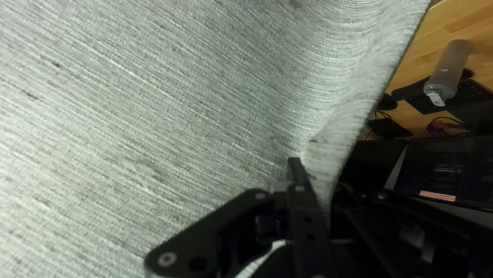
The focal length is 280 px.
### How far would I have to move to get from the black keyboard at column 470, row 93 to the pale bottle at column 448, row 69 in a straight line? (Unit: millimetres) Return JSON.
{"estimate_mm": 362}

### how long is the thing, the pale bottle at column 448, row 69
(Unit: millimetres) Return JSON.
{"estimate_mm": 245}

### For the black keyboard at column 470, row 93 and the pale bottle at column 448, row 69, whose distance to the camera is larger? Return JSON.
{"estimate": "black keyboard"}

